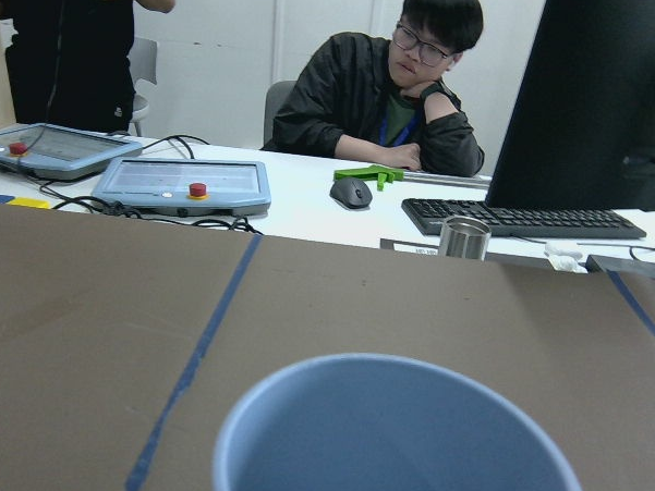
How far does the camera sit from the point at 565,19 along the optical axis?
1.695 ft

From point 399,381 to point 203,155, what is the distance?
3.230 feet

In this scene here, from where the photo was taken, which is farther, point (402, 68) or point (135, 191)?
point (402, 68)

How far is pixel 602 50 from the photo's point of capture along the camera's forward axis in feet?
1.747

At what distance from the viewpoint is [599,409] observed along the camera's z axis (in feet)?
1.452

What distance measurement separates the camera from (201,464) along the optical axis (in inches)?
12.51

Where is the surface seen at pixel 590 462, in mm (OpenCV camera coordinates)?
(200, 166, 384)

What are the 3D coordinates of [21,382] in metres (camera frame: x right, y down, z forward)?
(-0.213, 0.095, 0.348)

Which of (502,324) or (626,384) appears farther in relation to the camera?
(502,324)

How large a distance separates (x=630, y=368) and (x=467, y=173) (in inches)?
26.46

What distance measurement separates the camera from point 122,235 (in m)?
0.559

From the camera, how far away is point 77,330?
407mm

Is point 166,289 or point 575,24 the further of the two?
point 575,24

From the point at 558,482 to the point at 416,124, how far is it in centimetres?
109.2

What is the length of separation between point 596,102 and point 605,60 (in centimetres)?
4.4

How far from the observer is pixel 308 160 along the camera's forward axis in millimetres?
1156

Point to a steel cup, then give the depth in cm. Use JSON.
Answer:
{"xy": [464, 238], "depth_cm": 69.3}

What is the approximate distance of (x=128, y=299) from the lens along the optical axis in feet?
1.499
